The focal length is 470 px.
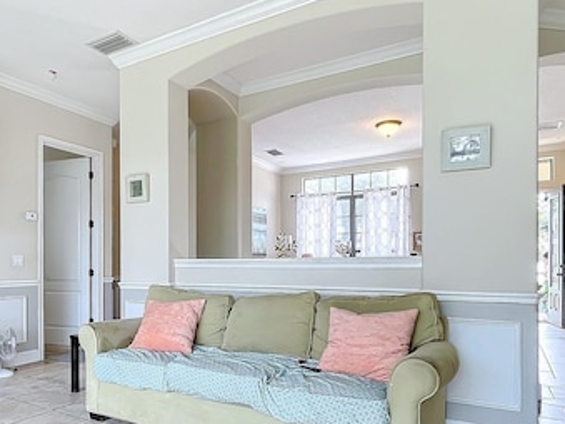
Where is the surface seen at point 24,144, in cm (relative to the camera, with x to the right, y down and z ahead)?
(-269, -71, 456)

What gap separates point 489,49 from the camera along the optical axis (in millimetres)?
2969

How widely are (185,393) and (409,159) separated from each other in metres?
7.42

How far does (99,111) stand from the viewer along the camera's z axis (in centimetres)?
542

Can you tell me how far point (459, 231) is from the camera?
290 cm

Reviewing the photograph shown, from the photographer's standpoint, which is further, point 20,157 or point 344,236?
point 344,236

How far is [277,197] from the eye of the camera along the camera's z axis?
32.3ft

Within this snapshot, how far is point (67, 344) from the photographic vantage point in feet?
17.8

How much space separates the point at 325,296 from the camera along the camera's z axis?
3.23 meters

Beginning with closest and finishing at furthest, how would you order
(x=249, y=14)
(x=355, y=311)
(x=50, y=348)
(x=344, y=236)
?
(x=355, y=311) → (x=249, y=14) → (x=50, y=348) → (x=344, y=236)

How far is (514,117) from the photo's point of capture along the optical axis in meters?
2.86

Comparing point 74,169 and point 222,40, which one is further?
point 74,169

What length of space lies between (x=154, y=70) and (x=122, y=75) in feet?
1.24

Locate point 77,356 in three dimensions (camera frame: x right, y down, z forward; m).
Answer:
(-1.69, 1.19, 3.51)

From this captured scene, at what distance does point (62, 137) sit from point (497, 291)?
14.6 feet

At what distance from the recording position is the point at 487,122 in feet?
9.54

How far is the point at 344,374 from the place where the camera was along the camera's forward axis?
2412mm

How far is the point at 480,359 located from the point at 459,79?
1.60 meters

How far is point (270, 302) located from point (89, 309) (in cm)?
321

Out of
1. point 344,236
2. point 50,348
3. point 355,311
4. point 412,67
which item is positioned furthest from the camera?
point 344,236

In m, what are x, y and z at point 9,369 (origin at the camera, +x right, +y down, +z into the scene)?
(-2.64, 1.52, 3.99)

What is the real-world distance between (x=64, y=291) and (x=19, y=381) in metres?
1.83
